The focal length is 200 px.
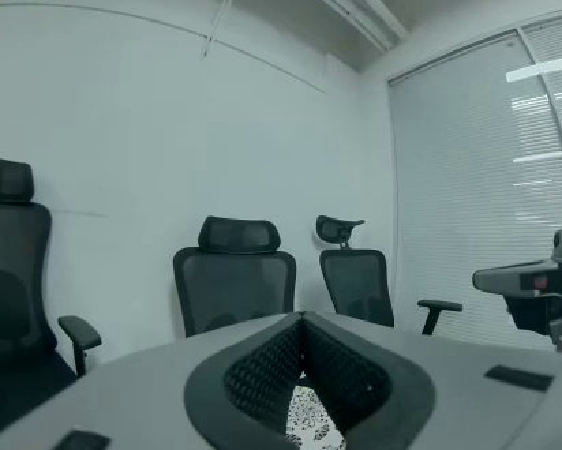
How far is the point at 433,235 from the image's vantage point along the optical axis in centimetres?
108.4

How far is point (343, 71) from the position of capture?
1472mm

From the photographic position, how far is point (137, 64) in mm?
725

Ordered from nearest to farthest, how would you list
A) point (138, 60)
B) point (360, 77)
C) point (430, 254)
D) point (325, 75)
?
point (138, 60) → point (430, 254) → point (325, 75) → point (360, 77)

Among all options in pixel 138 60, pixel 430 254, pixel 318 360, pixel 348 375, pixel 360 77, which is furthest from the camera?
pixel 360 77

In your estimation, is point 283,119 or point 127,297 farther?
point 283,119

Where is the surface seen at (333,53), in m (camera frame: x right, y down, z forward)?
(0.438, -1.495, 1.428)

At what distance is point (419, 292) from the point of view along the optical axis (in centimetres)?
112.7

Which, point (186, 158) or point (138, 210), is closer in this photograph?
point (138, 210)

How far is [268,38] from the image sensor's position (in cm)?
110.2

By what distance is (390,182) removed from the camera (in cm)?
132.7

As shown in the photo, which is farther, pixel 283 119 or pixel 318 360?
pixel 283 119

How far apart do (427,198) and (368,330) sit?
1384 millimetres

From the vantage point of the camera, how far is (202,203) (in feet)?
3.039

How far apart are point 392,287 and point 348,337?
1458 millimetres

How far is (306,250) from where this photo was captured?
48.57 inches

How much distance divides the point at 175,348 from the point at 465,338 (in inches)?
57.30

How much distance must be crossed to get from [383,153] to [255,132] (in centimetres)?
96.6

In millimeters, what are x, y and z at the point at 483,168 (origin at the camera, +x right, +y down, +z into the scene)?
(1128, -304, 823)

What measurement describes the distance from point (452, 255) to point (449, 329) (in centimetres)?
44.6

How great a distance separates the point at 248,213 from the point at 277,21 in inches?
58.26

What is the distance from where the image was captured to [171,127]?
842 millimetres

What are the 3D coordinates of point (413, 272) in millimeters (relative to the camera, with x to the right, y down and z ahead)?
(855, 317, 1173)
